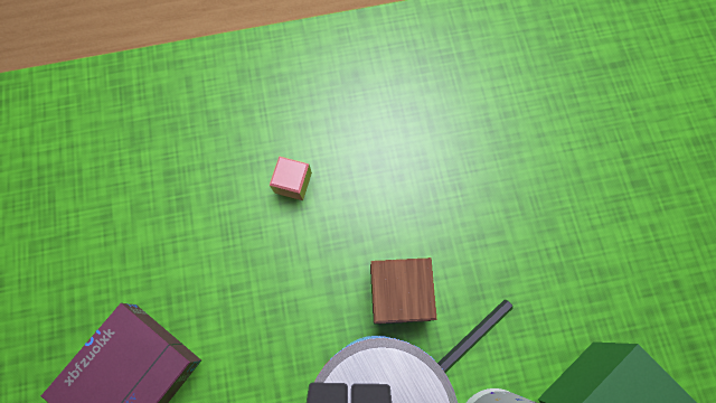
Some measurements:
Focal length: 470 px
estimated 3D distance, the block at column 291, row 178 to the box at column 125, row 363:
0.158 meters
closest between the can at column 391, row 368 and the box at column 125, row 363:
the can
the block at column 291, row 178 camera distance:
0.332 meters
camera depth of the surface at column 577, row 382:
0.288 meters
